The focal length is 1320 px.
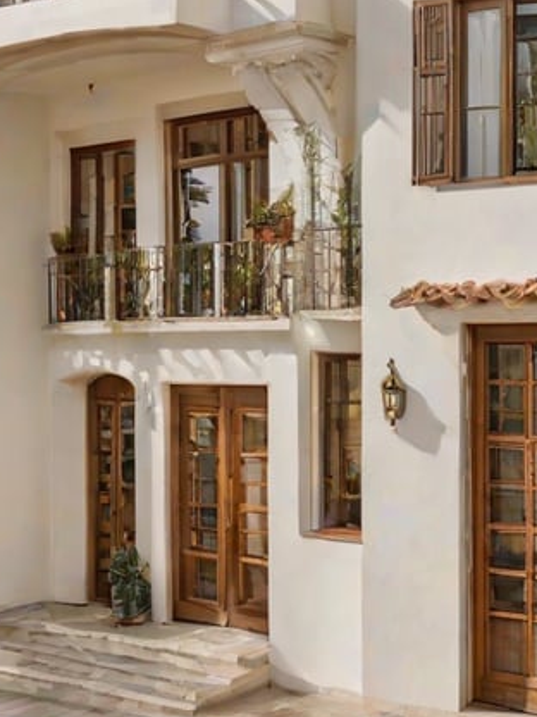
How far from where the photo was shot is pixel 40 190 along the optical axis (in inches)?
659

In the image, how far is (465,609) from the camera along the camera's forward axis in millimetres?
12172

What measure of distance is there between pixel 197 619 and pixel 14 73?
21.6 feet

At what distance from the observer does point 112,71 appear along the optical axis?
15.3m

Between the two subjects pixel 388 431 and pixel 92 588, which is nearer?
pixel 388 431

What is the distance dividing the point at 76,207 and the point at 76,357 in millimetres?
1970

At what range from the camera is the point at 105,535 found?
650 inches

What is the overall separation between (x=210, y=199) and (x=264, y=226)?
6.24ft

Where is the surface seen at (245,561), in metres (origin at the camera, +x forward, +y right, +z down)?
(14.67, -0.24, 2.19)

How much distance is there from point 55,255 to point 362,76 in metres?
5.70

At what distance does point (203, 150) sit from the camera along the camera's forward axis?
15409 mm

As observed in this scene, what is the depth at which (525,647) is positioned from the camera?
12.0m

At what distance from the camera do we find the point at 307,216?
13.5 metres

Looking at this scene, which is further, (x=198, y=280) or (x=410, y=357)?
(x=198, y=280)

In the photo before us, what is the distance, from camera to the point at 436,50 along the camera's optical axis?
1191 cm

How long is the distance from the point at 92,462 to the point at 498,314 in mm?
6701

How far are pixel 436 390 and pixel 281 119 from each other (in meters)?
3.40

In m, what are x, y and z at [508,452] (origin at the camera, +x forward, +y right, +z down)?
(11.99, 2.18, 0.85)

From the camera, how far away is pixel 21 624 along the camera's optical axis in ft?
50.1

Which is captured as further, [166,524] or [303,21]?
[166,524]

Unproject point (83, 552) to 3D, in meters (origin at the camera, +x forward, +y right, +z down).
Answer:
(16.57, -2.24, 2.34)
